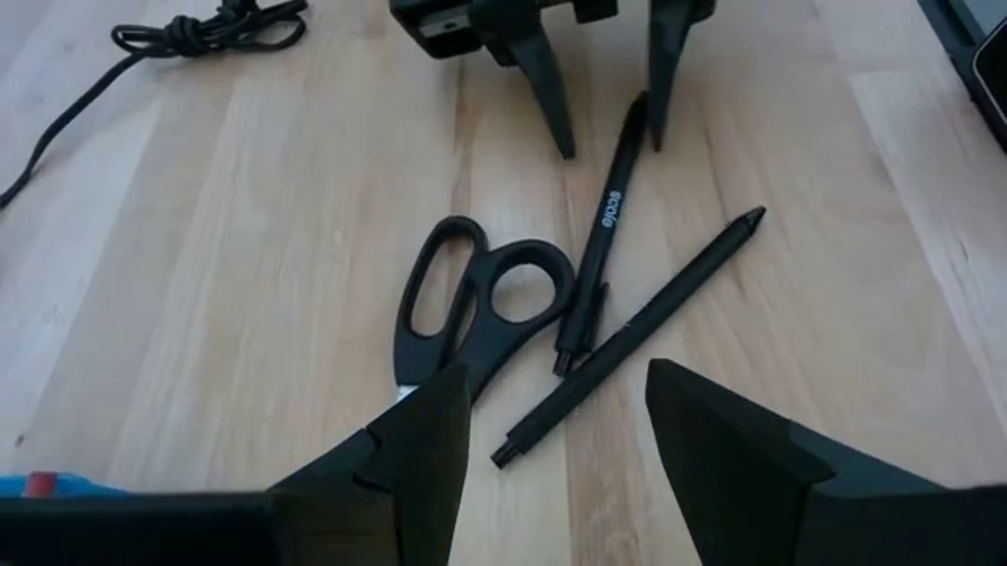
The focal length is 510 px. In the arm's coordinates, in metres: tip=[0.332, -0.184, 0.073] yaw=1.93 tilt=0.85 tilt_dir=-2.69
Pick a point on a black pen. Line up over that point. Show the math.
Black pen: pixel (582, 382)
Where the gripper would land: (561, 450)
Error right in the image ≈ 0.008 m
Error up in the image ≈ 0.022 m
Image right, in the arm's axes = (cos(yaw), sin(yaw)) = (cos(1.93), sin(1.93)) = (-0.352, 0.936)
Image up, in the arm's axes = (-sin(yaw), cos(yaw)) = (-0.936, -0.352)
Move = error right × image right + error up × image up = 0.008 × (-0.352, 0.936) + 0.022 × (-0.936, -0.352) = (-0.023, 0.000) m
Target = tip + move = (0.332, -0.184) + (-0.023, 0.000) = (0.309, -0.184) m
Length of the move = √((-0.023)² + 0.000²) = 0.023 m
Lined up to begin with (within 0.02 m)? 0.023 ≥ 0.02, so no
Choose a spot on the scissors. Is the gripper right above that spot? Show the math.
Scissors: pixel (494, 338)
Where the gripper would land: (561, 450)
Error right in the image ≈ -0.024 m
Error up in the image ≈ 0.041 m
Image right, in the arm's axes = (cos(yaw), sin(yaw)) = (cos(1.93), sin(1.93)) = (-0.352, 0.936)
Image up, in the arm's axes = (-sin(yaw), cos(yaw)) = (-0.936, -0.352)
Move = error right × image right + error up × image up = -0.024 × (-0.352, 0.936) + 0.041 × (-0.936, -0.352) = (-0.030, -0.037) m
Target = tip + move = (0.332, -0.184) + (-0.030, -0.037) = (0.302, -0.221) m
Length of the move = √((-0.030)² + (-0.037)²) = 0.048 m
Lined up (within 0.02 m)? 0.048 ≥ 0.02, so no
